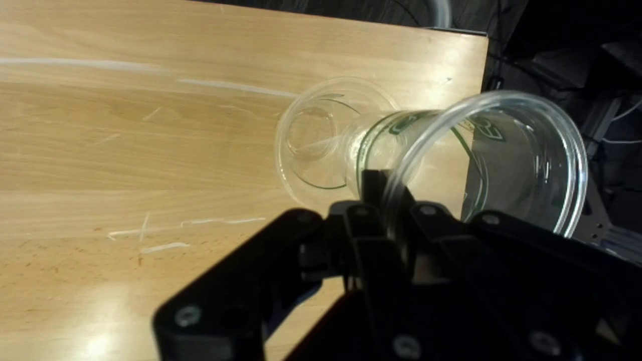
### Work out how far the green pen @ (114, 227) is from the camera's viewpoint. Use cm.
Not found

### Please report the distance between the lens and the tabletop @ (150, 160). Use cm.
32.5

